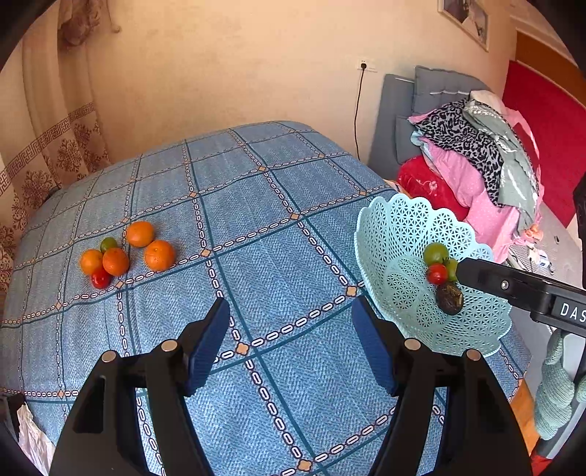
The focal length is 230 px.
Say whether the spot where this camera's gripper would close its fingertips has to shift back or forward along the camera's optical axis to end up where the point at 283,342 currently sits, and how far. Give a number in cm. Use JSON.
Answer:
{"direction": "forward", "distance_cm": 6.9}

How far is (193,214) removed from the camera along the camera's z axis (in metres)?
0.31

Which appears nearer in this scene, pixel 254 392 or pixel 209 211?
pixel 254 392

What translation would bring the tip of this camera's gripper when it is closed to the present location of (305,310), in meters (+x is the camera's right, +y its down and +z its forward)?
(0.015, 0.034, 0.090)

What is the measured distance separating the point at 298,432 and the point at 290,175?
362mm

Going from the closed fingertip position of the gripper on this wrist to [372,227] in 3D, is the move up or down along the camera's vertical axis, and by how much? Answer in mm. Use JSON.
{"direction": "up", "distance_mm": 51}

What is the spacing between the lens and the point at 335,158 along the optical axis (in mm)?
422

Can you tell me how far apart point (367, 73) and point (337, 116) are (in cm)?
38.2

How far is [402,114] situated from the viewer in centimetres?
121.1

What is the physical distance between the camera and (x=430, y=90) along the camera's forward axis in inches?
39.44

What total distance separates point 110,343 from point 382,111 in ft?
5.62

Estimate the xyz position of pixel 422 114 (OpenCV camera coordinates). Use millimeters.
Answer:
(889, -860, 1150)

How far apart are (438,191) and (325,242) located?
47.70 inches

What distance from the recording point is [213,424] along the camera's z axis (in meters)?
0.14

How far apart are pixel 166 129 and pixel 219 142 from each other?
2.397 ft

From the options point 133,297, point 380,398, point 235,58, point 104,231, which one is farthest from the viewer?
point 235,58

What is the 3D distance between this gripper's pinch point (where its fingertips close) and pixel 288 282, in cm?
11.0

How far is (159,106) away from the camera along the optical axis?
2.679ft

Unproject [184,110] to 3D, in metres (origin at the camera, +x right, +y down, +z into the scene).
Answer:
(-0.528, -0.655, 0.896)

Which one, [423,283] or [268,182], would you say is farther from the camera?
[268,182]

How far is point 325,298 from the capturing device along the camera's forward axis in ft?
0.76

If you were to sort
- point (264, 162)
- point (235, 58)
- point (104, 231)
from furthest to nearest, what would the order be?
point (235, 58) → point (264, 162) → point (104, 231)

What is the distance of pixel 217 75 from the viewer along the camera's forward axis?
0.83 m

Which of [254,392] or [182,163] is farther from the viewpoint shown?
[182,163]

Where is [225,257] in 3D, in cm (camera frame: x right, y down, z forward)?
(-7.9, 1.9, 26.3)

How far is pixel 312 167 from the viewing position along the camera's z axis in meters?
0.39

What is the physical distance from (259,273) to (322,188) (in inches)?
7.03
